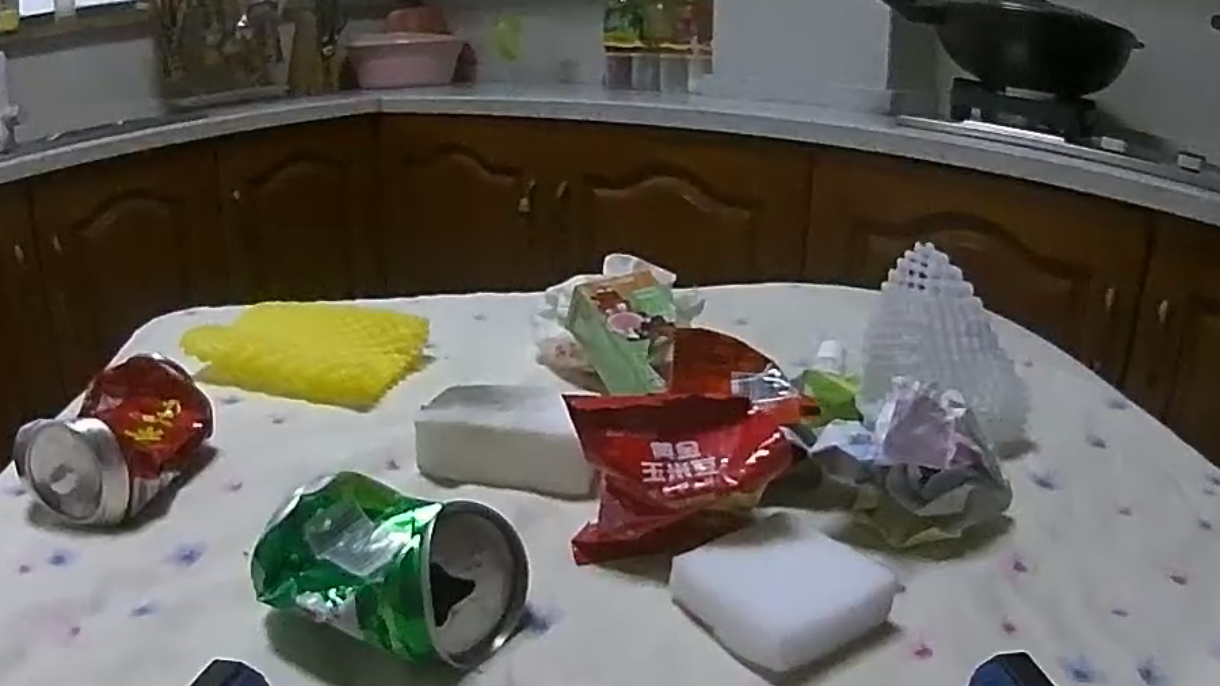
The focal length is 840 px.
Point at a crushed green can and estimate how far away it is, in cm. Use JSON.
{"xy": [385, 564], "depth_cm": 24.5}
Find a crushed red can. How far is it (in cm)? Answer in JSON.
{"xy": [121, 442], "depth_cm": 31.6}
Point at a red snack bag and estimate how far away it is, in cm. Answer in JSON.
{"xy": [677, 483], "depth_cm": 29.2}
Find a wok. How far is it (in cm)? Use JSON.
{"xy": [1029, 42], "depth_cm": 100.6}
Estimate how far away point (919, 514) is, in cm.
32.3
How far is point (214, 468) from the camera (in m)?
0.373
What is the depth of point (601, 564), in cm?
31.7
